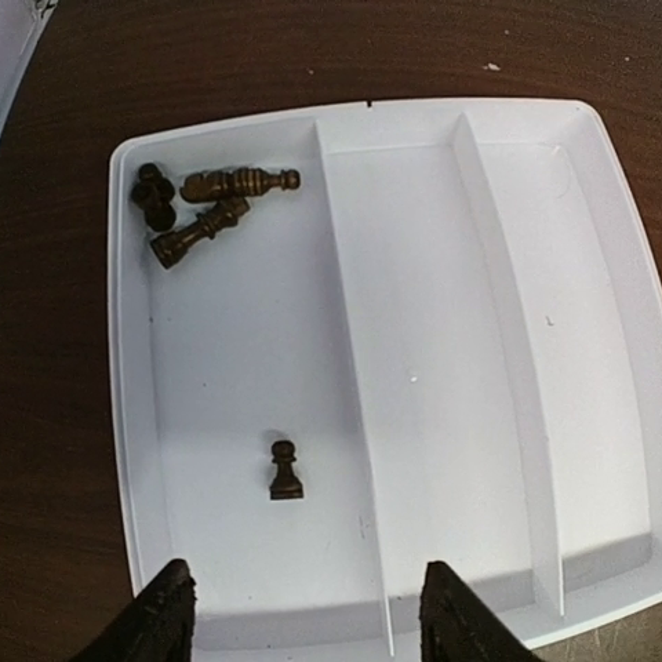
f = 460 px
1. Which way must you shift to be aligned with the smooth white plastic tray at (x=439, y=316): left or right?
right
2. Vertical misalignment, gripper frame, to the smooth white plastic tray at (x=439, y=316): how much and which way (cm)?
up by 0.6 centimetres
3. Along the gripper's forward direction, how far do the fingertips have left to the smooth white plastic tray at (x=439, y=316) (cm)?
15.0 centimetres
